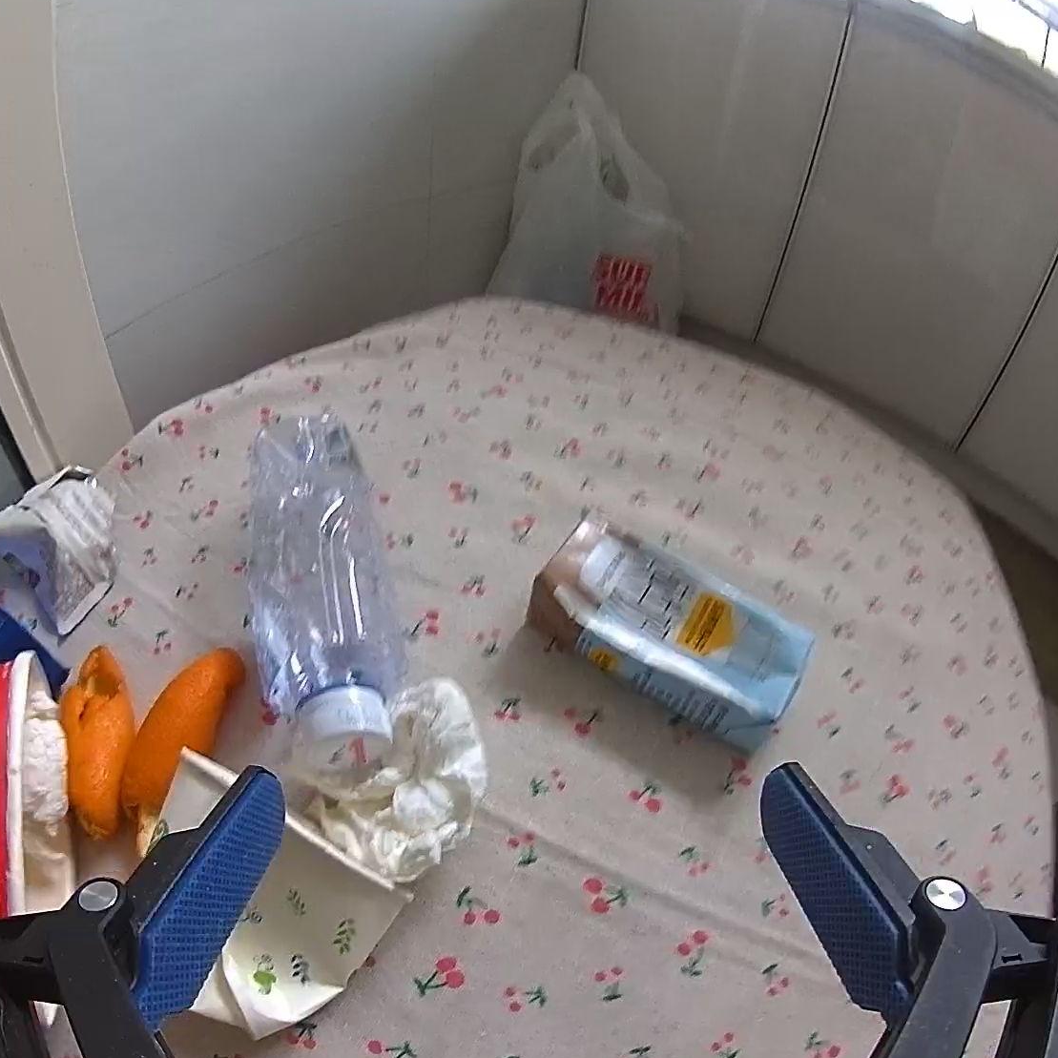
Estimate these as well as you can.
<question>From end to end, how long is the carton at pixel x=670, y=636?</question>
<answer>118 millimetres</answer>
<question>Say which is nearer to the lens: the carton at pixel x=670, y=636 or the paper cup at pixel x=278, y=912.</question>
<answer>the paper cup</answer>
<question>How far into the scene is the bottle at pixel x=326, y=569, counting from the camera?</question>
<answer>216 millimetres</answer>
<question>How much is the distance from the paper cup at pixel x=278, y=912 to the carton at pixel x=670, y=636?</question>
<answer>188 millimetres</answer>
